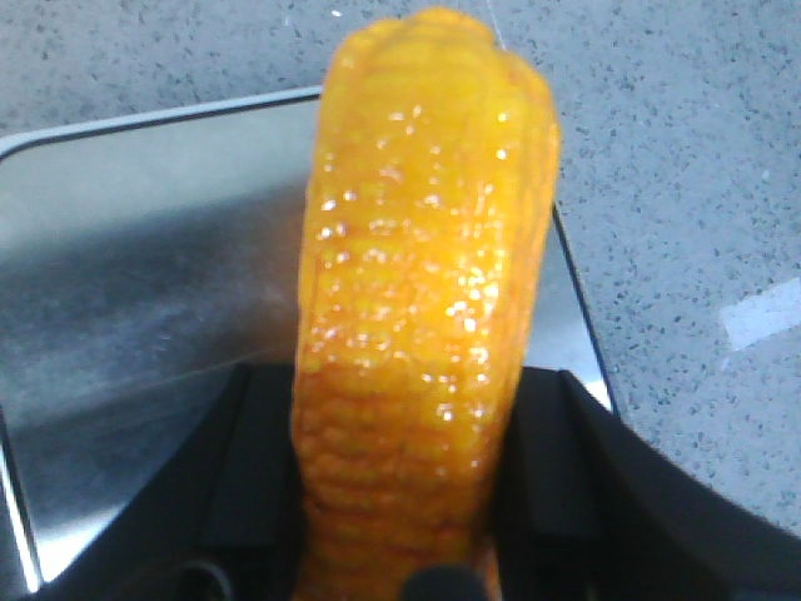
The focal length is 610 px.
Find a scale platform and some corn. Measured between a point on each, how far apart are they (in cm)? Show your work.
Scale platform: pixel (138, 288), depth ≈ 13.2 cm
Corn: pixel (419, 313), depth ≈ 8.7 cm
Gap in the image plane ≈ 5.9 cm
Depth gap = 13.2 − 8.7 = 4.5 cm
Distance = √(gap in the image plane² + depth gap²) = √(5.9² + 4.5²) = 7.4 cm
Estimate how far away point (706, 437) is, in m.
0.207
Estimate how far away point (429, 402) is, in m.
0.088
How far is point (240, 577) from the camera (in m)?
0.074
